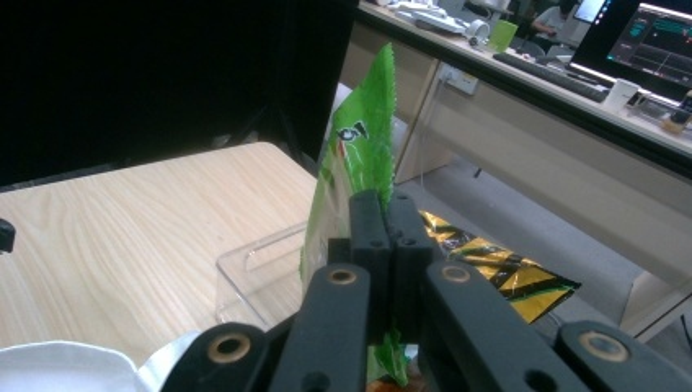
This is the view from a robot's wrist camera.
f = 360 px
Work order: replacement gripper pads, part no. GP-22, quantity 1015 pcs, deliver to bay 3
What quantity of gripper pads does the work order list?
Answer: 1015 pcs
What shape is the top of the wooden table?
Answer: Flat with a rounded corner
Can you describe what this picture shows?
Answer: A black robotic gripper holds a green snack packet near a light wooden table, with a long desk holding a keyboard and a monitor in the background.
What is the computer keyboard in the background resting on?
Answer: The long desk
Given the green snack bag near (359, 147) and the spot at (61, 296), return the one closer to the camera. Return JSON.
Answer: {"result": "green snack bag near (359, 147)"}
